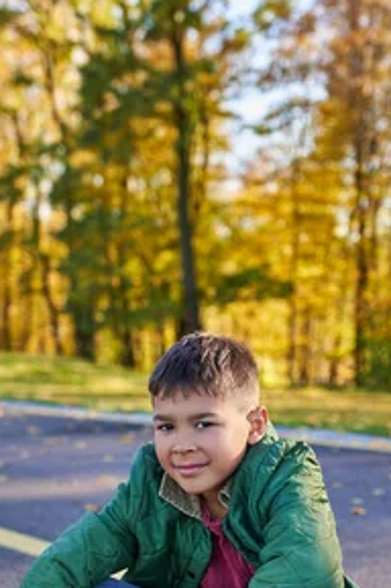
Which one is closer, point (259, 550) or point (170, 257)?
point (259, 550)

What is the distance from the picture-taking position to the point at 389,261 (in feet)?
94.8

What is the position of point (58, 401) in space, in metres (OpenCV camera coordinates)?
(-1.90, 1.49, 14.38)

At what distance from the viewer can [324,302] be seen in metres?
29.5

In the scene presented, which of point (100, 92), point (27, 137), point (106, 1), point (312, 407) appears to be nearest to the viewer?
point (312, 407)

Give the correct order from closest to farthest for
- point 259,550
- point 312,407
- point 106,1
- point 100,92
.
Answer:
point 259,550 → point 312,407 → point 100,92 → point 106,1

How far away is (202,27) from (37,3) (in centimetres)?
779

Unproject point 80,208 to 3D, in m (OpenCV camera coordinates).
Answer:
(-3.13, -2.31, 28.88)

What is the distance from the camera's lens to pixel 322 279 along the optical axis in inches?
1108

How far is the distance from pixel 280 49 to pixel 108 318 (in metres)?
8.19

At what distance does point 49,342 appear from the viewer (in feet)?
157

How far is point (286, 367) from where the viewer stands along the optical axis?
39061 mm

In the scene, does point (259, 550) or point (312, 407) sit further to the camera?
point (312, 407)

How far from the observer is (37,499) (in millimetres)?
6888

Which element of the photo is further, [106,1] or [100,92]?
[106,1]

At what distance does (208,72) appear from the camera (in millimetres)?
21664

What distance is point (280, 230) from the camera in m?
26.4

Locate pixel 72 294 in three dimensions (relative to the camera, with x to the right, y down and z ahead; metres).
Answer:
(-3.23, 0.01, 27.56)

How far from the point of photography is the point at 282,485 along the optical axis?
7.65 ft

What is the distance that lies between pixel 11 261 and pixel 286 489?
111ft

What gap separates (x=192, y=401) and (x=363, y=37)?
23.0 metres

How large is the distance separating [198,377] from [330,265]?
83.8 feet

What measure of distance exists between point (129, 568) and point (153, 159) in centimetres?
2382
